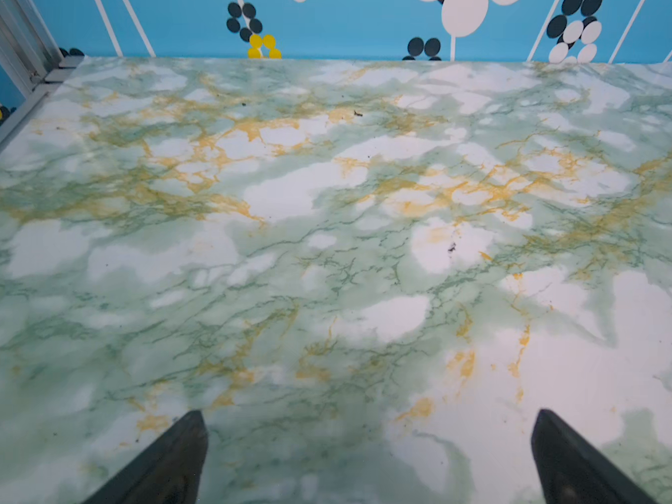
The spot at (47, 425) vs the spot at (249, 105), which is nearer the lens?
the spot at (47, 425)
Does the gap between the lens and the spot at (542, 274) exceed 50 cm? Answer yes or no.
no
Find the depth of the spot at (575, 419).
roughly 15.3 cm
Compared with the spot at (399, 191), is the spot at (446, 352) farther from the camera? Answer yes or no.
no
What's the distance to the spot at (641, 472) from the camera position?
roughly 14.0 cm
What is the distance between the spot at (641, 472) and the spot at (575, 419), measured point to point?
roughly 3.0 cm
